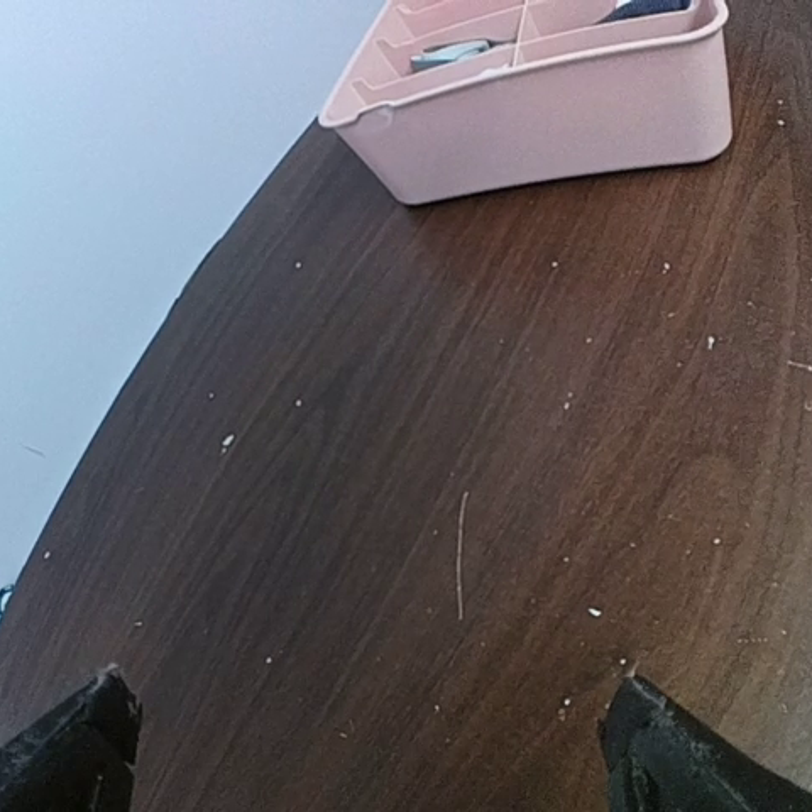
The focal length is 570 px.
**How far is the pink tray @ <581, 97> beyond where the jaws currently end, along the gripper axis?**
219 millimetres

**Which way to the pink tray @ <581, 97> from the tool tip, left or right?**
Right

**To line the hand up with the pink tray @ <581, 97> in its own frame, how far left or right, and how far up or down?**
Right: 105 millimetres, up: 136 millimetres

